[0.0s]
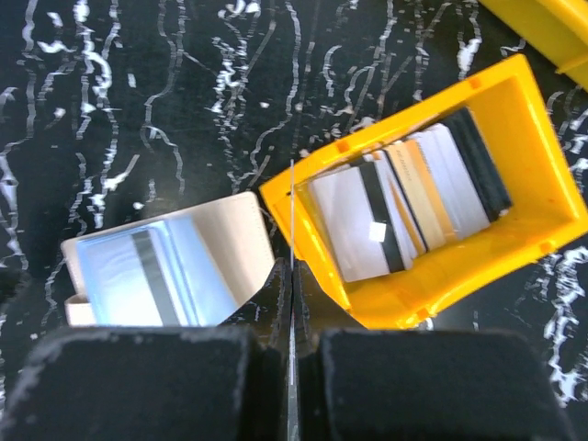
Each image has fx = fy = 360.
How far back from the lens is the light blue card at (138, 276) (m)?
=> 0.272 m
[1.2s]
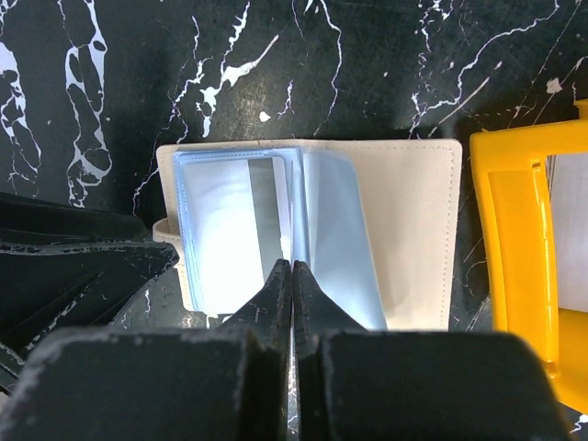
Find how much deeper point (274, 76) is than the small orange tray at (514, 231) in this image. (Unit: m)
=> 0.032 m
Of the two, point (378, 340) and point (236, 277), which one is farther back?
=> point (236, 277)
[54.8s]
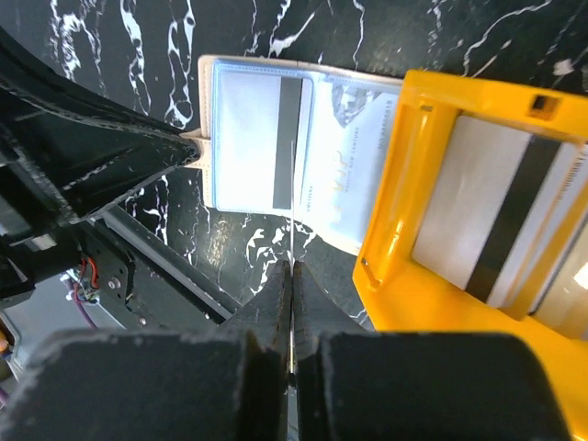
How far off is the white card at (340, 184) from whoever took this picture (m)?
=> 0.215 m
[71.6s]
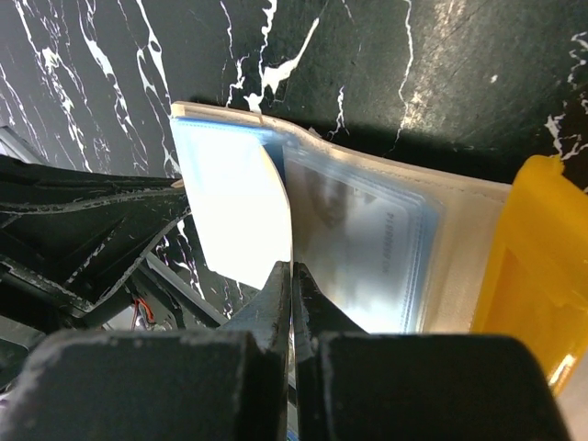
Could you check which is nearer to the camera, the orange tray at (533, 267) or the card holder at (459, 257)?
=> the orange tray
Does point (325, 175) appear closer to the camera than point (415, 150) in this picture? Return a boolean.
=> false
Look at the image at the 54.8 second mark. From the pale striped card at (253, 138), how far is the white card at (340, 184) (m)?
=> 0.064 m
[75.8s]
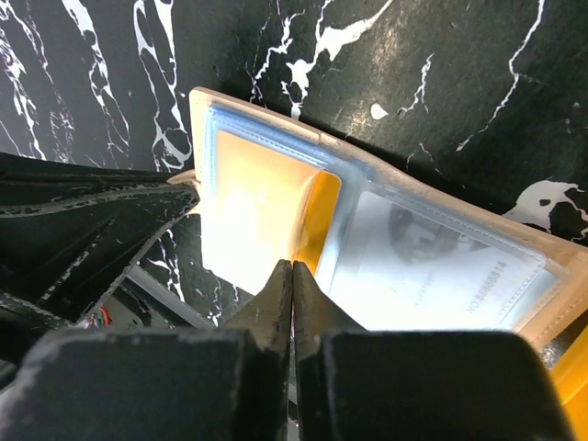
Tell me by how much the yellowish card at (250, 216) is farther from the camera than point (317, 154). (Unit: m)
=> 0.031 m
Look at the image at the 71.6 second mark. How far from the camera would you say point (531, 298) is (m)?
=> 0.068 m
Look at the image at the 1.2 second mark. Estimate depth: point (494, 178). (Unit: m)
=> 0.145 m
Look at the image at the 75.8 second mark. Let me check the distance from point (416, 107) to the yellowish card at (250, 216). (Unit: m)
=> 0.081 m
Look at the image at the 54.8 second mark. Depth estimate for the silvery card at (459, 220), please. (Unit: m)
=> 0.187 m
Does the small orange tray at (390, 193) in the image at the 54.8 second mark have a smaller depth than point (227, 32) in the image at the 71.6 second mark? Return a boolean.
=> false
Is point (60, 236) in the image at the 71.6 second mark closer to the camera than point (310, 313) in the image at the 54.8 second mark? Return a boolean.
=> false
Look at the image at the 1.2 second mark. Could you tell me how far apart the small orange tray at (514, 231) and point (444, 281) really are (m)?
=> 0.038 m
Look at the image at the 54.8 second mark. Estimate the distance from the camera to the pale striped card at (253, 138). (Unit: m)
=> 0.231 m
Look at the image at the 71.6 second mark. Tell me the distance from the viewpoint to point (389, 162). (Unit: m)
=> 0.119 m
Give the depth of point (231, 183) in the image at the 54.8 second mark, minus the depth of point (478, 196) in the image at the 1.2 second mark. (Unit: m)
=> 0.091 m
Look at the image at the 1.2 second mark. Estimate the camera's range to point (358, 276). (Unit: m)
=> 0.172 m
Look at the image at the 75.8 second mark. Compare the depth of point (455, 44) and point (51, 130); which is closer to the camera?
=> point (455, 44)
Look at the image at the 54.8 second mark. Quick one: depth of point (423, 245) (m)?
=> 0.207 m
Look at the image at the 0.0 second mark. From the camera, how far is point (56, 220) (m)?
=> 0.276 m
